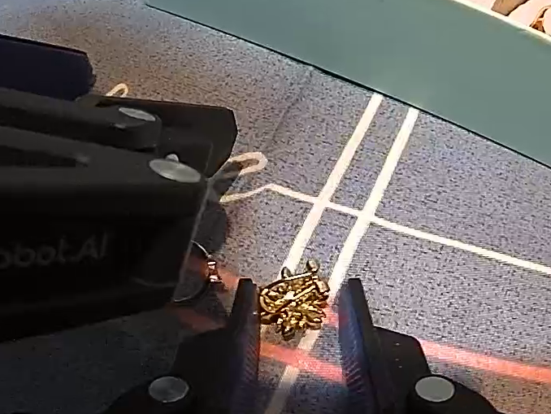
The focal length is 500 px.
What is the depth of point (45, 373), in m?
0.110
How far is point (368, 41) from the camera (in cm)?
15.2
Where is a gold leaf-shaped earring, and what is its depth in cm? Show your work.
Pixel: (295, 295)
Endpoints: (281, 272), (304, 330)
Span in the image = sqrt((304 - 281)^2 + (330 - 272)^2) = 62 px
True span: about 1.7 cm
Depth = focal length * true span / span in the image = 500 * 1.7 / 62 = 13.7 cm
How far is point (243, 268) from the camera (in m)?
0.132
